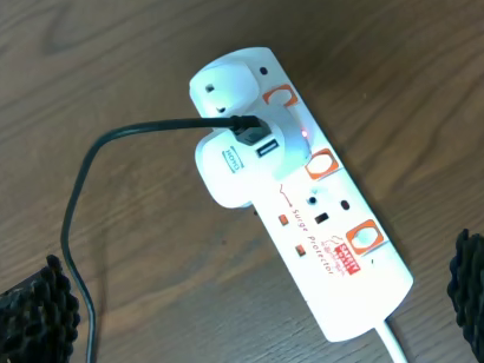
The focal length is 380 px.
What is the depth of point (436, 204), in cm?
25.6
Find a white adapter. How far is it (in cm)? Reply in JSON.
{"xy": [274, 169], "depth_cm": 22.5}
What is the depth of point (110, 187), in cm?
31.2
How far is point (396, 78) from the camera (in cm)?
27.6
